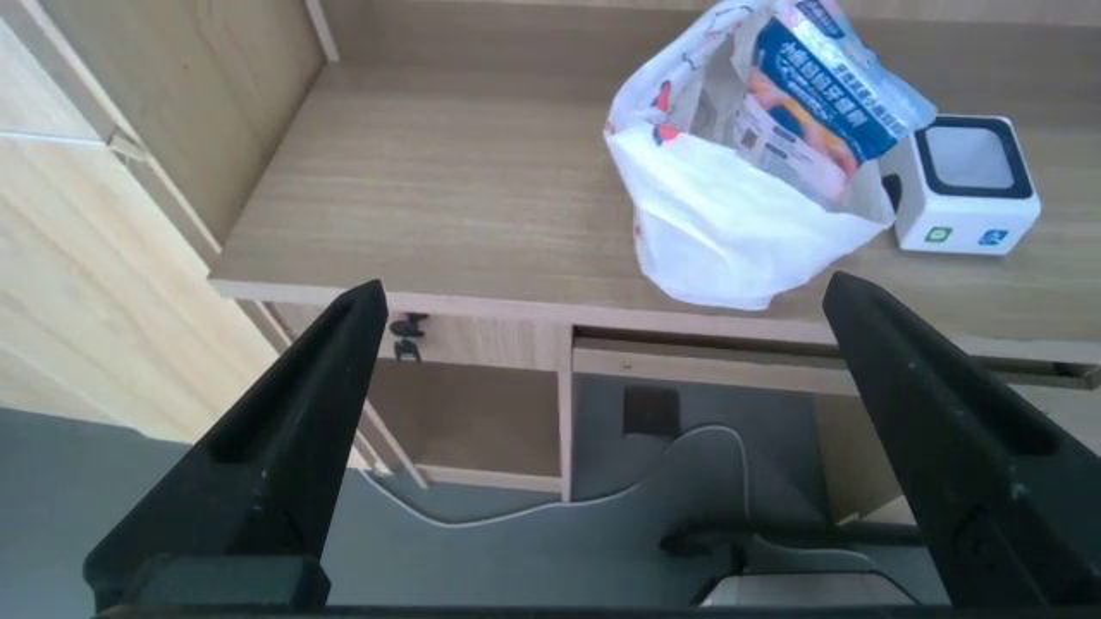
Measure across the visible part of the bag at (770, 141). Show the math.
Physical size ≈ 21.8 cm
Edge pixels: (637, 254), (872, 55)
Size in the image = √((872 − 637)² + (254 − 55)²) = 308 px
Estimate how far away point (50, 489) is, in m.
1.155
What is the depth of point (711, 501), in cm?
107.7
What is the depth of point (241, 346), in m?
0.684
